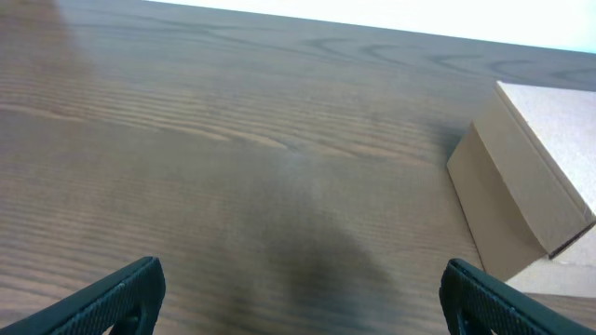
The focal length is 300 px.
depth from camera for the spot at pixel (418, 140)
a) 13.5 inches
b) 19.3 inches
a
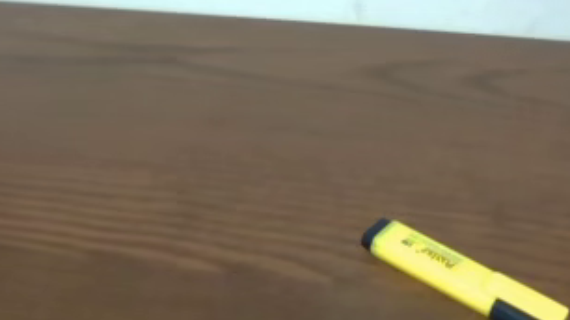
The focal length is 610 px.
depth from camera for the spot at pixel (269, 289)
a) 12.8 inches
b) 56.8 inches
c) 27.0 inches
a
